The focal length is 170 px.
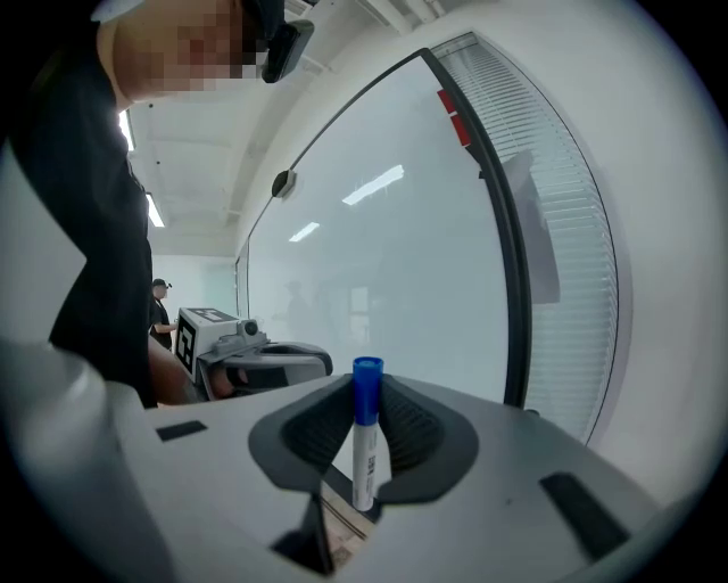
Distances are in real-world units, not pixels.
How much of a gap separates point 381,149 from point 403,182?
0.09 meters

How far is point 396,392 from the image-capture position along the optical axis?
0.08 meters

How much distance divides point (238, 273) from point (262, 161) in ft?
8.32

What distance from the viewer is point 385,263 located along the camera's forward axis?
0.23 meters

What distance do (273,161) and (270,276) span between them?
1.96 m

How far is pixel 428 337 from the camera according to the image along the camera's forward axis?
189 millimetres

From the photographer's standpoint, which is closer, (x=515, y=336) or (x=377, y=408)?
(x=377, y=408)

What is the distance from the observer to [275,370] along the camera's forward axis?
14.0cm

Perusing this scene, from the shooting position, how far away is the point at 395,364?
8.70 inches

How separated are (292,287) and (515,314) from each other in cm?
46.1

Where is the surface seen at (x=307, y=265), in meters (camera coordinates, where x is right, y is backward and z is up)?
(-0.134, -0.383, 0.052)

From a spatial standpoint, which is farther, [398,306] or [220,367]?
[398,306]

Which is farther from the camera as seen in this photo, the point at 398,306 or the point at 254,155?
the point at 254,155

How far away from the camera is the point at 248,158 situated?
1980 millimetres

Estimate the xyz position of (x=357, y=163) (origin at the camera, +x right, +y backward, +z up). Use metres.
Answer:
(-0.015, -0.264, 0.221)

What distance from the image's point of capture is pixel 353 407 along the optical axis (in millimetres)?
99

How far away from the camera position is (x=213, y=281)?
11.071ft
